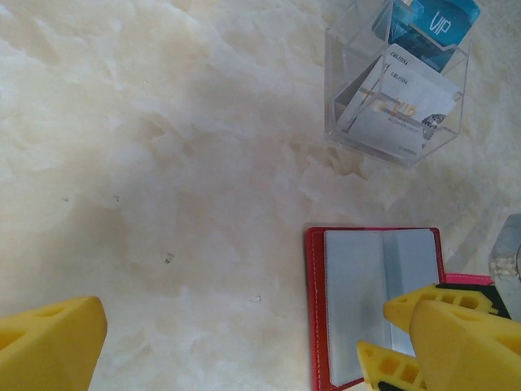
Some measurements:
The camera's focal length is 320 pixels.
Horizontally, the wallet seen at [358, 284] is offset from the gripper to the right.
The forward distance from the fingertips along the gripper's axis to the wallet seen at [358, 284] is ten centimetres.
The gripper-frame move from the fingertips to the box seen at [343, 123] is six centimetres right, two centimetres up and sixteen centimetres forward.
